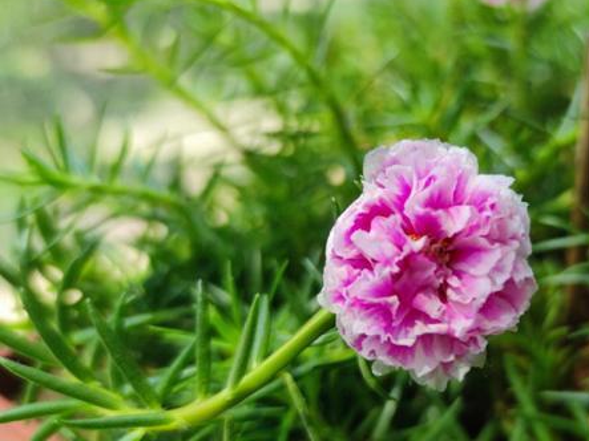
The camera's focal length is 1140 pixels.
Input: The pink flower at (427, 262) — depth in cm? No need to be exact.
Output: 20 cm.
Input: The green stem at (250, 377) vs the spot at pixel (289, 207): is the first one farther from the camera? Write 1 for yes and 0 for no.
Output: 0
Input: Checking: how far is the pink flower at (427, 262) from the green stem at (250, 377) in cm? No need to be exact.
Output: 4 cm.
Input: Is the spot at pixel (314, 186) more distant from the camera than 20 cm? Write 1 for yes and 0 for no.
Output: 1
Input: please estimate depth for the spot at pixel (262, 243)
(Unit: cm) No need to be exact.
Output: 30 cm.
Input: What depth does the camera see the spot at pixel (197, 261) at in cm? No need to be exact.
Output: 30 cm.
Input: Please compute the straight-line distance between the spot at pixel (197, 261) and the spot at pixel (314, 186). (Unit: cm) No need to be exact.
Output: 4 cm.
